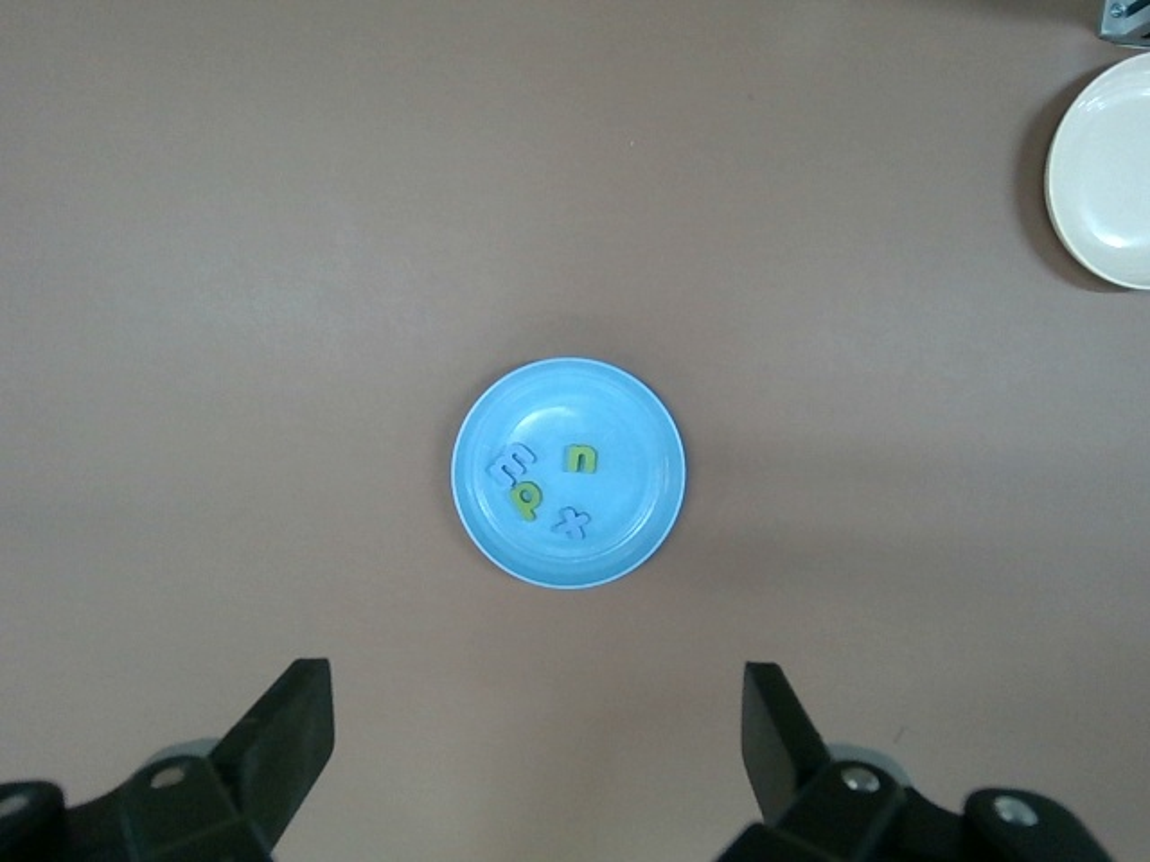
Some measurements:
Q1. Give me the width of the blue plate near (568, 466), please. (in centimetres)
A1. 19.8

Q2. How far away from the viewer does the blue plate near (568, 466) sit in centimetres?
A2. 61.5

